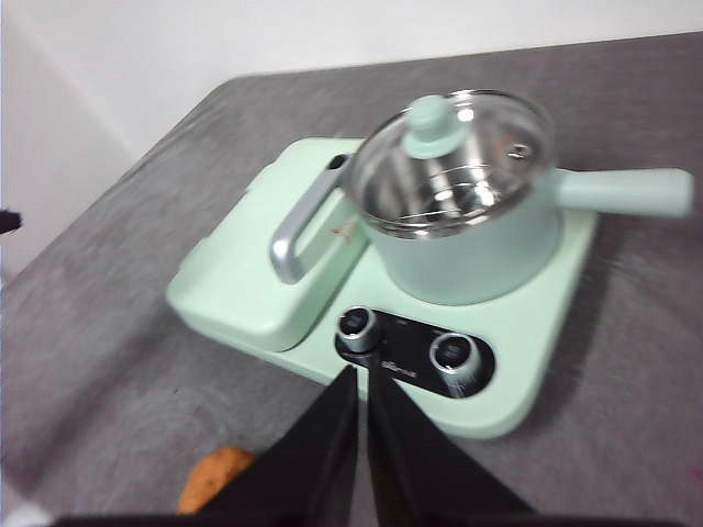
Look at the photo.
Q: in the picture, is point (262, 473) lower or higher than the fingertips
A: lower
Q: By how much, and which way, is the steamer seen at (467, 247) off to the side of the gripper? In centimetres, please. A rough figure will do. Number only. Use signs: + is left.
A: -7
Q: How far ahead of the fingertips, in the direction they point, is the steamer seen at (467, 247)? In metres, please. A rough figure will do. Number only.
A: 0.21
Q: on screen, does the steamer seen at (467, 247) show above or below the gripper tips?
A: above
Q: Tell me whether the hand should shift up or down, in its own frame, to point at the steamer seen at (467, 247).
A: down
